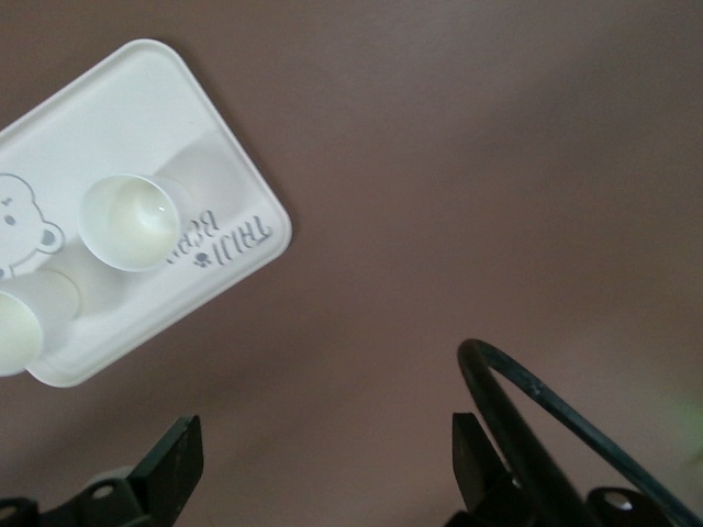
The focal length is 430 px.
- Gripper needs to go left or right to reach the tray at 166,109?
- Left.
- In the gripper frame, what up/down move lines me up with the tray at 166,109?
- 0.173 m up.
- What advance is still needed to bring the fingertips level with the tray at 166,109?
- 0.236 m.
